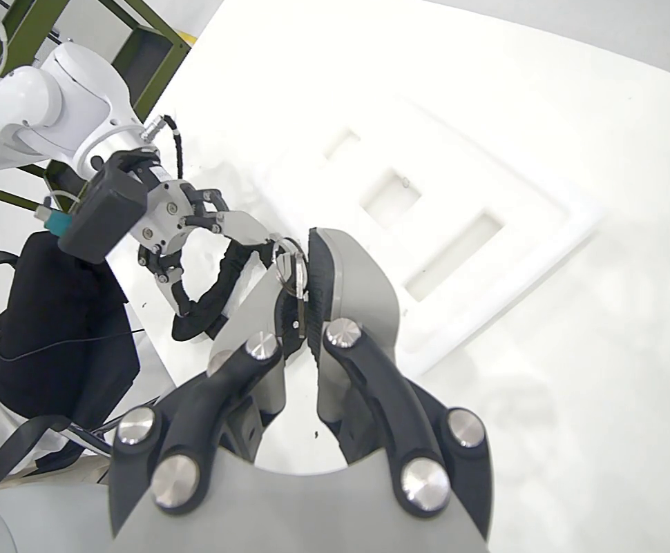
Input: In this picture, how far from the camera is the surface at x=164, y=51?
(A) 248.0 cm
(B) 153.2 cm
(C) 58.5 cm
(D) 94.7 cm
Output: D
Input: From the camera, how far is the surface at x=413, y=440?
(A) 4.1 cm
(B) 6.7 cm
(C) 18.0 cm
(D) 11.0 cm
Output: B
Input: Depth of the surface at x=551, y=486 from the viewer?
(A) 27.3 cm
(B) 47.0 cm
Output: A
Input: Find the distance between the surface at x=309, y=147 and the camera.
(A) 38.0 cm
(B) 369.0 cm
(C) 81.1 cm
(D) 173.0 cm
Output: A
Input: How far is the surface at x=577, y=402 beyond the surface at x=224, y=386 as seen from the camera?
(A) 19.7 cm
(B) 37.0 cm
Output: A
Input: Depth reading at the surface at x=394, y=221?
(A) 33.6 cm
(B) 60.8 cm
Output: A
